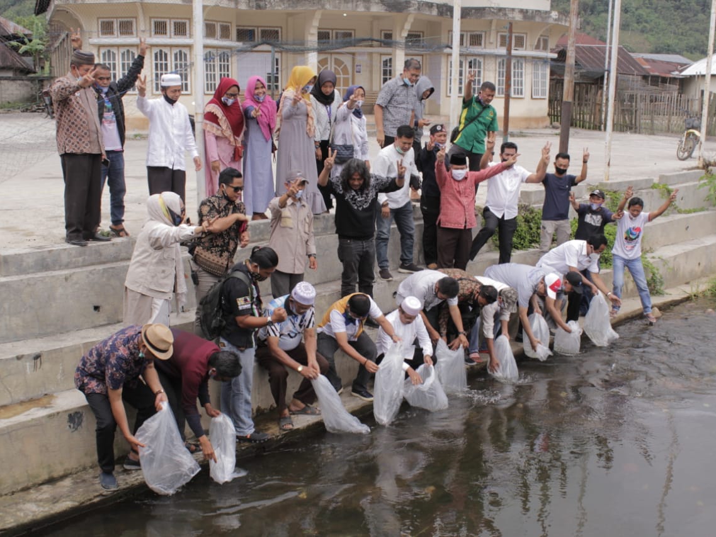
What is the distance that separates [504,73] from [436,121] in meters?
3.23

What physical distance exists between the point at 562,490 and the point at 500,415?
1.46 metres

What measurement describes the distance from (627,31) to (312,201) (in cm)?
4372

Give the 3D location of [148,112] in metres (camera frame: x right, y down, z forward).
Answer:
(-1.95, -1.46, 7.40)

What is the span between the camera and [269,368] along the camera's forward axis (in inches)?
275

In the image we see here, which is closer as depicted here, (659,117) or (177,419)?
(177,419)

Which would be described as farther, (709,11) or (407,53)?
(709,11)

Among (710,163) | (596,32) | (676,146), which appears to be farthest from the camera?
(596,32)

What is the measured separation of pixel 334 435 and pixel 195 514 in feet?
5.47

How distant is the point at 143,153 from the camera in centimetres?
1480

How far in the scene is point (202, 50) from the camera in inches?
299

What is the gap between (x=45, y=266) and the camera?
22.0 feet

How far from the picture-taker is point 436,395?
24.7 feet

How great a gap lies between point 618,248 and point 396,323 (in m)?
4.37

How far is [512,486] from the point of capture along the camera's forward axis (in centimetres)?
628

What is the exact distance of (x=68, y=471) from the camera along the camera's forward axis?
5.99 metres

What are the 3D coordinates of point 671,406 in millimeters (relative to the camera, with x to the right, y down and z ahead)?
(3134, 1378, 7839)

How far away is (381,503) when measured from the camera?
19.6ft

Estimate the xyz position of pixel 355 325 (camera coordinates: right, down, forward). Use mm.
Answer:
(-23, 526, 7338)

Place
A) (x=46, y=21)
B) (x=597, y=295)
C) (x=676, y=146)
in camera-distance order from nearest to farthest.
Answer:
(x=597, y=295), (x=676, y=146), (x=46, y=21)

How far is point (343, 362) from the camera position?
7.86 m

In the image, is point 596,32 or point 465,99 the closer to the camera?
point 465,99

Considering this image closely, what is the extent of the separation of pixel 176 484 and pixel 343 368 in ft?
7.73
